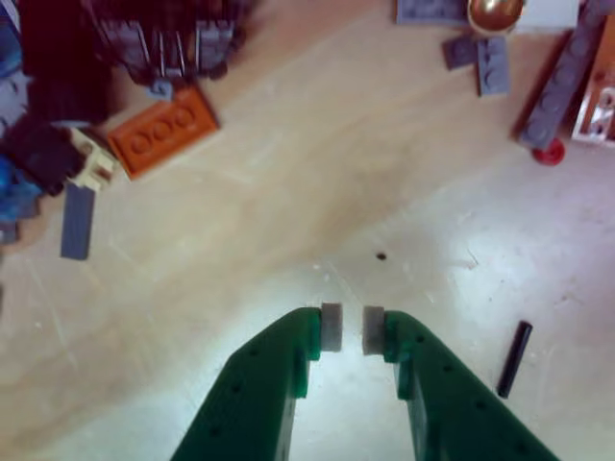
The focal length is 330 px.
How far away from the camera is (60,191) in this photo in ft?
0.634

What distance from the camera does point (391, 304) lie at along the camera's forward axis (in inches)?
7.28

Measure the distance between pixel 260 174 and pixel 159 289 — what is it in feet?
0.298

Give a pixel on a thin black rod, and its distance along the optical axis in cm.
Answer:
[514,358], 18.2 cm

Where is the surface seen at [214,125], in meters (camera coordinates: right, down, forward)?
(-0.050, -0.060, 0.184)

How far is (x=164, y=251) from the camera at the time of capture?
19.6 centimetres

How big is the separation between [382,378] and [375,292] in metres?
0.049

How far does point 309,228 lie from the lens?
0.185 metres

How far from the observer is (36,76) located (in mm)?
162

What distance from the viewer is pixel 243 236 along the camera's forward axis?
0.623 feet

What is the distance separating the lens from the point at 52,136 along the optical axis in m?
0.178

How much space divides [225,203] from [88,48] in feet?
0.336

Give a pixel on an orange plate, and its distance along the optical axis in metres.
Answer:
[164, 131], 0.186 metres

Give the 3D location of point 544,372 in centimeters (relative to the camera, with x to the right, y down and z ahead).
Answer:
(13.0, 7.5, 18.1)

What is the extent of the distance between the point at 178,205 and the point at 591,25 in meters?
0.242

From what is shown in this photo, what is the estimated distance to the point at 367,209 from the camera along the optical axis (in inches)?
7.18
